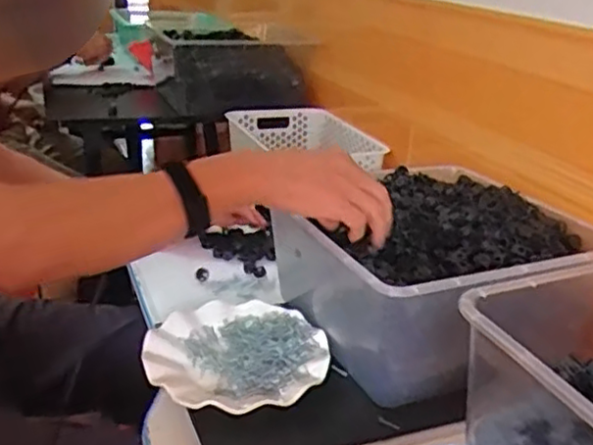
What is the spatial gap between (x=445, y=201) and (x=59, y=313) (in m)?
0.593

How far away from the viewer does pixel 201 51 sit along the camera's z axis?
1.300 meters

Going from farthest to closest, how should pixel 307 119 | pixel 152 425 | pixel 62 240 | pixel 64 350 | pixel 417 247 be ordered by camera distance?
pixel 307 119 > pixel 64 350 > pixel 417 247 > pixel 152 425 > pixel 62 240

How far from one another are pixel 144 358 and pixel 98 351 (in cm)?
36.6

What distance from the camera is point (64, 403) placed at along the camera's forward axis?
1014 millimetres

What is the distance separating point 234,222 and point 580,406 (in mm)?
671

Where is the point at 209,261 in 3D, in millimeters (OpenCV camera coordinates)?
(-119, 53, 933)

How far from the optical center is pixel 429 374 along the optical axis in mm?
653

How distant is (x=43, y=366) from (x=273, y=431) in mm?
493

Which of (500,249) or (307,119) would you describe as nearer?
(500,249)

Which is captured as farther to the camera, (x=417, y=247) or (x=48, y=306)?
(x=48, y=306)

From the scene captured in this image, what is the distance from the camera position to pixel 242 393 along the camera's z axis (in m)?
0.647

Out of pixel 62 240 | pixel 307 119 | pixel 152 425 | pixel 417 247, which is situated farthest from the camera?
pixel 307 119

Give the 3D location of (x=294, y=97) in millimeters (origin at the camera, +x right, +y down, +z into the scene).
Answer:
(-4, -252, 1376)

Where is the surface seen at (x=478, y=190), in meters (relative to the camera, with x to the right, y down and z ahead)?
(0.210, -0.037, 0.791)

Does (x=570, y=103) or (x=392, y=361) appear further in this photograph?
(x=570, y=103)

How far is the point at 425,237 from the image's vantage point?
753 millimetres

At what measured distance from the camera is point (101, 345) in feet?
3.264

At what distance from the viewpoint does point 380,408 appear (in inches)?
25.19

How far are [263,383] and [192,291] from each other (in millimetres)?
237

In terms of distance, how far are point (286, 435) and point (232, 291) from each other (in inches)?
11.70

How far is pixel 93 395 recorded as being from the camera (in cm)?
104.1

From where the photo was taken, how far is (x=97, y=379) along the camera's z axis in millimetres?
1026
